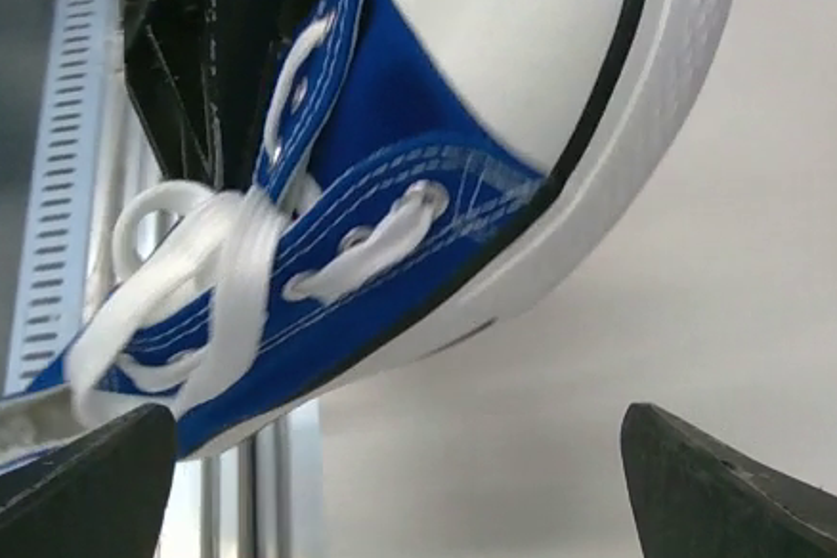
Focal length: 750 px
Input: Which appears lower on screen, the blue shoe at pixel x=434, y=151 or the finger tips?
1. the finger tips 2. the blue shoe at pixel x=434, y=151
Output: 1.
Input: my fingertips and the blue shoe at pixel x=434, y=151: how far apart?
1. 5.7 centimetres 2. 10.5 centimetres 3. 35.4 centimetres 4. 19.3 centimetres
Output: 1.
